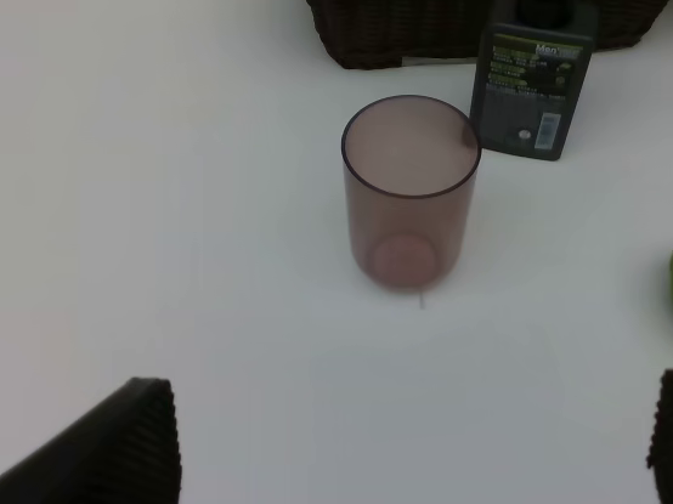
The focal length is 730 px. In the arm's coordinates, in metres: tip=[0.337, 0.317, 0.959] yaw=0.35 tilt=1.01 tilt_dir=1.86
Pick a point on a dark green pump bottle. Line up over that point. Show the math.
Dark green pump bottle: at (535, 67)
Spot straight below the gripper: below the picture
Offset right in the picture ~ 0.096 m
Offset up in the picture ~ 0.265 m
Picture right, in the arm's axes = (cos(yaw), sin(yaw)) = (cos(0.35), sin(0.35)) = (0.939, 0.343)
Picture up, in the arm's axes = (-sin(yaw), cos(yaw)) = (-0.343, 0.939)
Move = offset right * picture right + offset up * picture up = 0.096 * (0.939, 0.343) + 0.265 * (-0.343, 0.939) = (-0.001, 0.282) m
New position = tip + move = (0.337, 0.317) + (-0.001, 0.282) = (0.336, 0.599) m
Distance to move = sqrt((-0.001)**2 + 0.282**2) = 0.282 m
Lined up before moving (within 0.02 m)? 0.282 >= 0.02, so no
